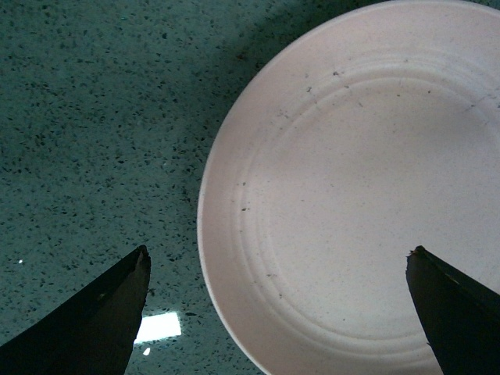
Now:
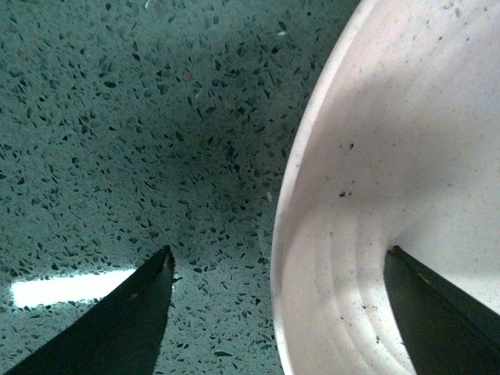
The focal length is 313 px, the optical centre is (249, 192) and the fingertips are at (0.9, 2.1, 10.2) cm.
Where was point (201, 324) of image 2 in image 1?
[176, 294]
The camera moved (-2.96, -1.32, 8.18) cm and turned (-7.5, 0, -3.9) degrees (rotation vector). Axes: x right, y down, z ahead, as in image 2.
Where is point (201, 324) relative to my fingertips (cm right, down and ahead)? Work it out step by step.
Same point in image 1: (176, 294)
Lens distortion: small
Without the rotation = (176, 294) rotated by (7.5, 0, 3.9) degrees = (173, 245)
Disparity in y = 245 - 324 = -79 px
Pixels from centre = 245 - 192 = 53 px
Depth = (focal length × move down - pixels from centre × move ahead) / disparity = (313 × (-1.32) - 53 × 8.18) / (-79) = (-413.16 - 433.54) / (-79) = -846.7 / (-79) = 10.7 cm
Right of the camera = (x - centre x) × depth / focal length = (201 - 249) × 10.7 / 313 = -1.6 cm
Down from the camera = (y - centre y) × depth / focal length = (324 - 192) × 10.7 / 313 = 4.5 cm
Offset = (right, down, depth) - fingertips = (-1.6, 4.5, 10.7) - (0.9, 2.1, 10.2) = (-2.5, 2.4, 0.5) cm
If I closed now, would that point be between the fingertips? no
